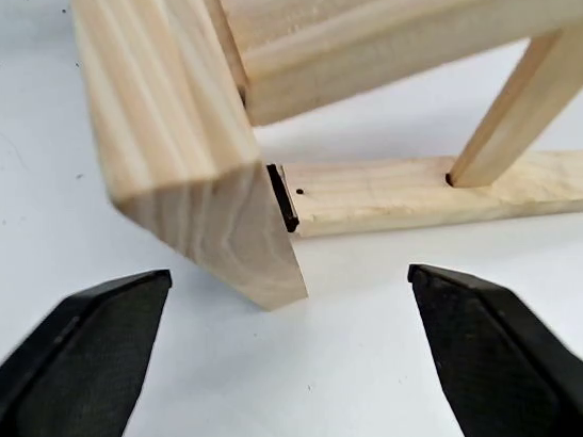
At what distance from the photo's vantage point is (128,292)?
78 millimetres

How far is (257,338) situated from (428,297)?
9.3cm

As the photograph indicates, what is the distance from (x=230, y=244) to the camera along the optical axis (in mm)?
86

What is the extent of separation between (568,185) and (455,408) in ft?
0.555

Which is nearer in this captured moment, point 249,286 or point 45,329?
point 45,329

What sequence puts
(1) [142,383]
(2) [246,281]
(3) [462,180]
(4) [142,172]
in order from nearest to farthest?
1. (4) [142,172]
2. (1) [142,383]
3. (2) [246,281]
4. (3) [462,180]

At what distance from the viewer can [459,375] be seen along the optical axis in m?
0.071

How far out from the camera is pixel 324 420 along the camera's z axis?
0.138m

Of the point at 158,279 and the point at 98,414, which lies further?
the point at 158,279

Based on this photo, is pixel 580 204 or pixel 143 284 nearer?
pixel 143 284

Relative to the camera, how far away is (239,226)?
7.7 centimetres

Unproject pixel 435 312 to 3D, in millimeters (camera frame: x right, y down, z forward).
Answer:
(39, 26, 85)

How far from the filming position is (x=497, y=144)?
15.1 centimetres

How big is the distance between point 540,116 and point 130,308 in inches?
6.73

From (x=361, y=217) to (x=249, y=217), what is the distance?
0.104 meters

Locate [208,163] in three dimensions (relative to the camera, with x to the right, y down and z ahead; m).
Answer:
(-0.015, -0.010, 0.058)

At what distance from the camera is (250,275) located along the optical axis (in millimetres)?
110

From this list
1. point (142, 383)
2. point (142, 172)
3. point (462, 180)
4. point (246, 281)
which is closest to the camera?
point (142, 172)

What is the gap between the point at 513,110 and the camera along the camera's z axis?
13.6 centimetres

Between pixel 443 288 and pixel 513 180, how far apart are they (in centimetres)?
13.7

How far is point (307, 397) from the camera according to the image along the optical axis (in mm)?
142

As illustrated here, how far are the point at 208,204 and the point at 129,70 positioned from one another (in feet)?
0.095

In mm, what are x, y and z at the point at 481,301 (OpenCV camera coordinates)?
(40, 17, 65)
